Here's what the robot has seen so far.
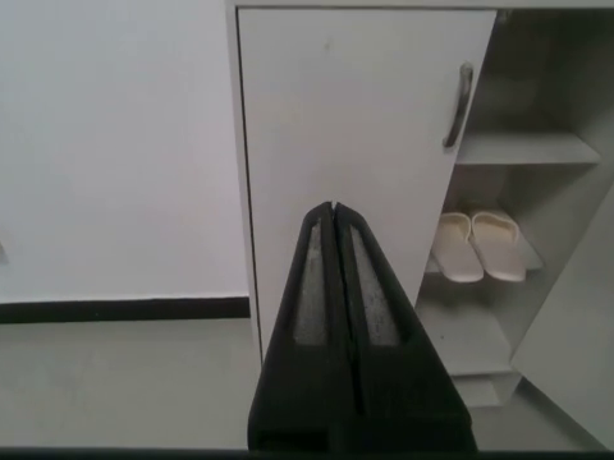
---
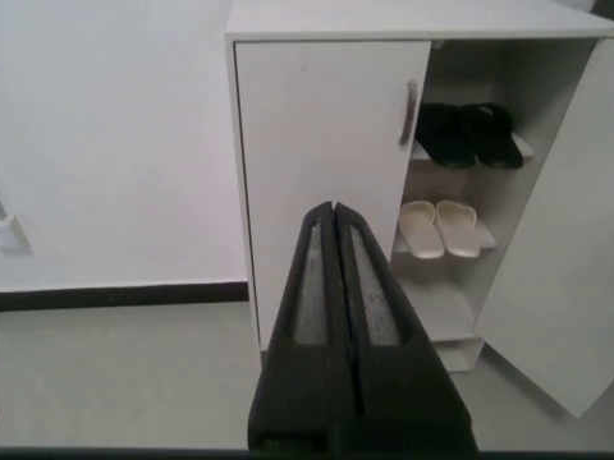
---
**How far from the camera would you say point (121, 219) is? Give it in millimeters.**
~913 mm

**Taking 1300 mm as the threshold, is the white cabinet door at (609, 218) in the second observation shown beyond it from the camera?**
no

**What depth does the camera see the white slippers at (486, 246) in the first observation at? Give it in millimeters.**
~691 mm

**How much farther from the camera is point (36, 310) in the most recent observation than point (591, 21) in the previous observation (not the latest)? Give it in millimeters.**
472 mm

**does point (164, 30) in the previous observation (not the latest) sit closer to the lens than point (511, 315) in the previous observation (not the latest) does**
yes

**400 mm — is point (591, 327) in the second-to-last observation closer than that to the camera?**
no

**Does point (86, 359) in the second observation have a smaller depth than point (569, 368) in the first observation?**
no

